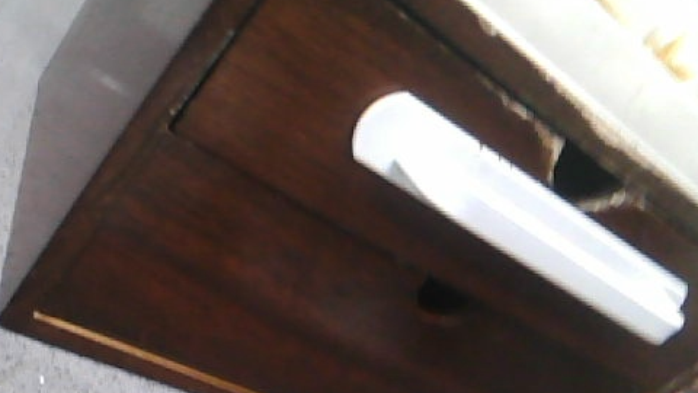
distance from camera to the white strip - 292mm
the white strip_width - 31mm
